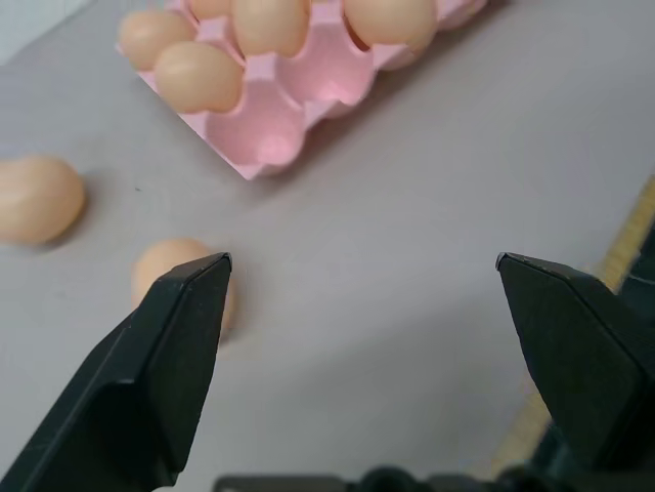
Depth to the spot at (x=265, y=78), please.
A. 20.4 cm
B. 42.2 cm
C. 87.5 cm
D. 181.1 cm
A. 20.4 cm
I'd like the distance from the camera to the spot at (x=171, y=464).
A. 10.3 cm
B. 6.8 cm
B. 6.8 cm
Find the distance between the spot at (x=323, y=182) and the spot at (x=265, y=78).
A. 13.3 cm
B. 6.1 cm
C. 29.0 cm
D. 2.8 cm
B. 6.1 cm
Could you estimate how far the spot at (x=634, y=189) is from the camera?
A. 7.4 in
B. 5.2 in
A. 7.4 in
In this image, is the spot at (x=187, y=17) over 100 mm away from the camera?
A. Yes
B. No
A. Yes
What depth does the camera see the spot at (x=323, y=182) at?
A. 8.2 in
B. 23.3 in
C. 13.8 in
A. 8.2 in
